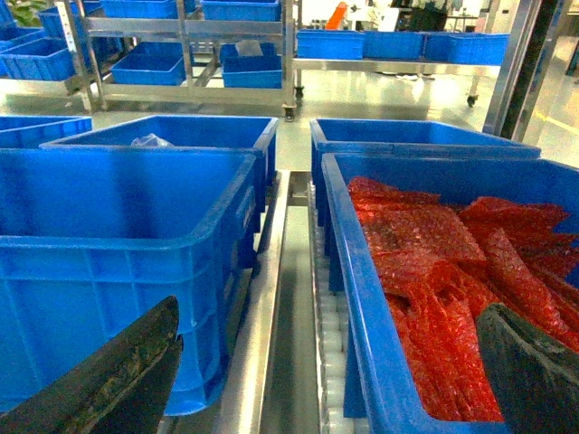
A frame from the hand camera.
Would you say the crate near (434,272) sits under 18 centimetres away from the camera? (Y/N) N
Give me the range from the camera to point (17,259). Roughly 24.5 centimetres
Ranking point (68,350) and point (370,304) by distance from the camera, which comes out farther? Point (68,350)
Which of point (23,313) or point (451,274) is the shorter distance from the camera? Point (23,313)
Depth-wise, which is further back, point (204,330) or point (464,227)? Point (464,227)
